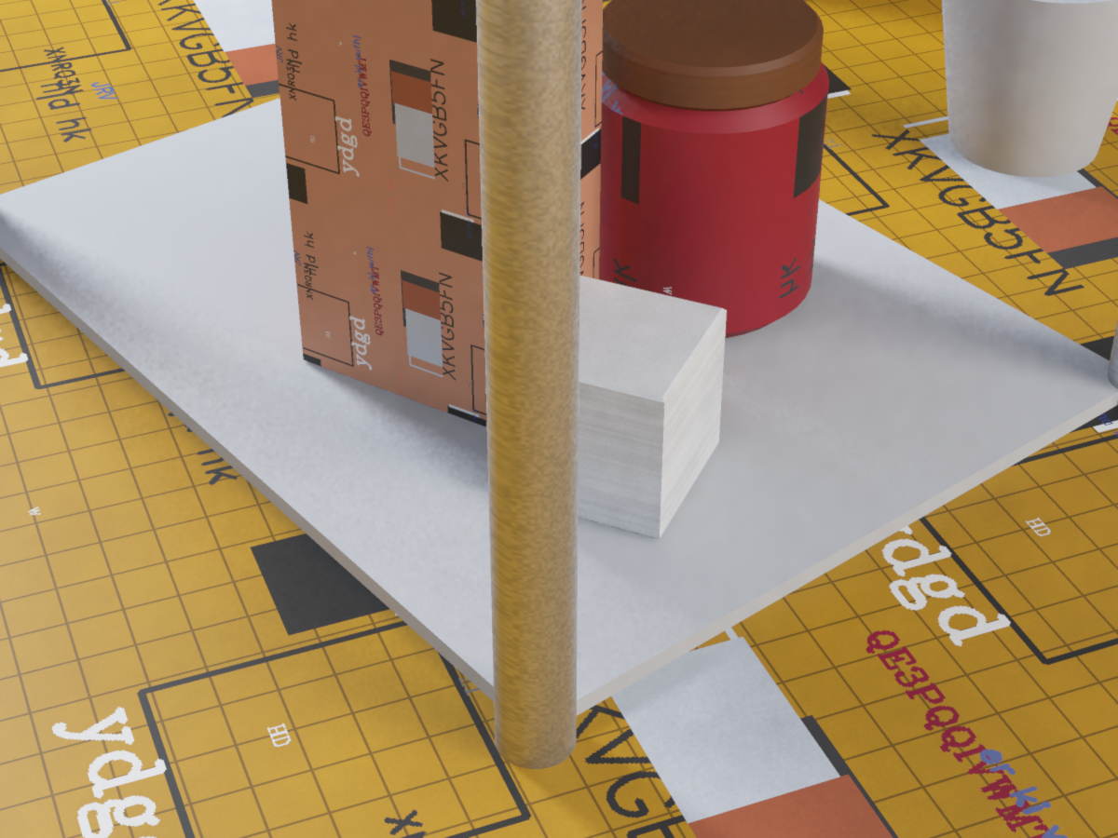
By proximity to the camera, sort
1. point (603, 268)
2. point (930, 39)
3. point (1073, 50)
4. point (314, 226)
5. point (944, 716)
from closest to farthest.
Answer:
point (944, 716)
point (314, 226)
point (603, 268)
point (1073, 50)
point (930, 39)

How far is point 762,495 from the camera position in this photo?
619mm

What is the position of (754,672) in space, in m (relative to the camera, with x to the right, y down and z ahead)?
(0.054, 0.070, 0.566)

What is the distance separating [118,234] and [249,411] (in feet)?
0.407

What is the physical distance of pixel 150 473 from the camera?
0.637 metres

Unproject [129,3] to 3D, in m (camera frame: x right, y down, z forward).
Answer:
(-0.190, -0.184, 0.911)

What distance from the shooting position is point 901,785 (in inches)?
20.93

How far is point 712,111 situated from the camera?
635mm

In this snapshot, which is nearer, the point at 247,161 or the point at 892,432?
the point at 892,432

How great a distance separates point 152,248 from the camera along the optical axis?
734 mm

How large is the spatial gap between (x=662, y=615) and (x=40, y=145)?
0.366m

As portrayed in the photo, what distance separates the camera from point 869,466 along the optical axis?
2.070ft

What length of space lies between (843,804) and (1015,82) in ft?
1.103

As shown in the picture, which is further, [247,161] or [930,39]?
[930,39]

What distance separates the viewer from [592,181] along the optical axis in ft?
2.153

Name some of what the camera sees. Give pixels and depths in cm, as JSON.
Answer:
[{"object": "block", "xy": [645, 402], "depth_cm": 57.5}]

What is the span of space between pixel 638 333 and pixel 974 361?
0.138 metres

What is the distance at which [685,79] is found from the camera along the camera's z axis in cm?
62.8
